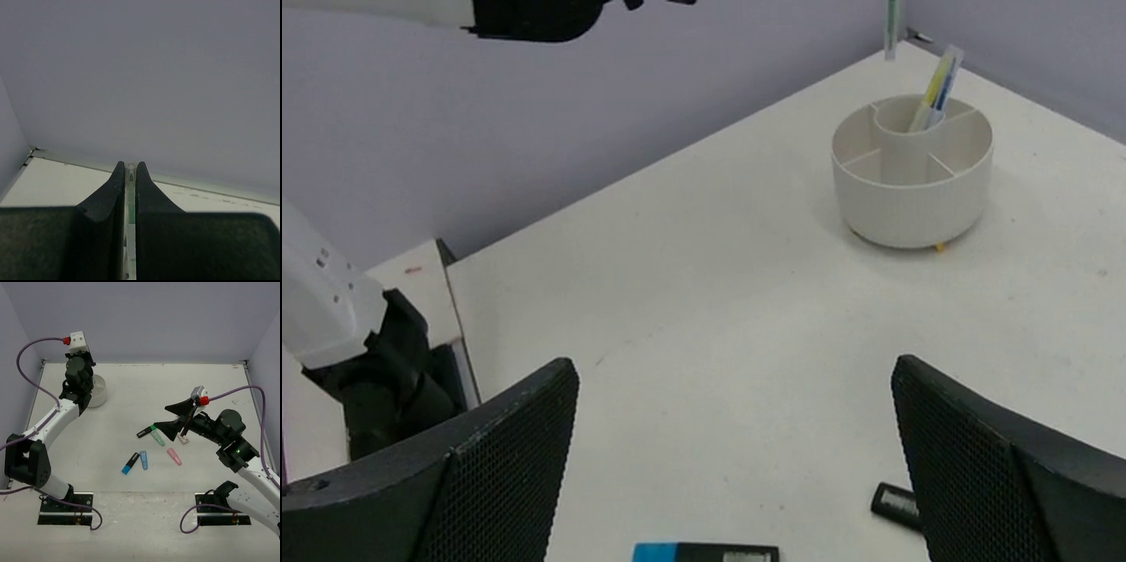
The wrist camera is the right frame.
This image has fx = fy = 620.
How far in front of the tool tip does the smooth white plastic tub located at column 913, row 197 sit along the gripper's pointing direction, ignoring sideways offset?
32 cm
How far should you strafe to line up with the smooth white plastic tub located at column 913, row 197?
15 cm to the right
